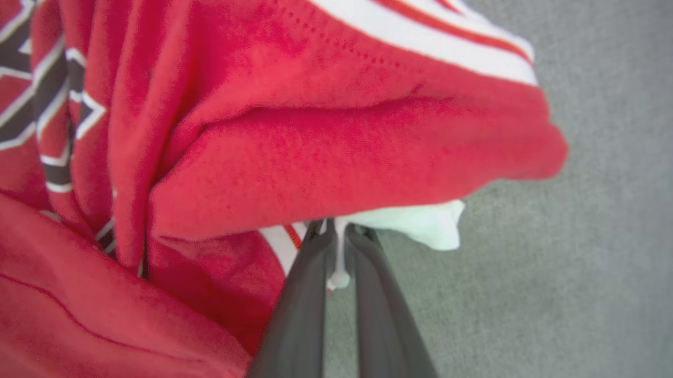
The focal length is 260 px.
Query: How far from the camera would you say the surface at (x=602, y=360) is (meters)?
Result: 0.134 m.
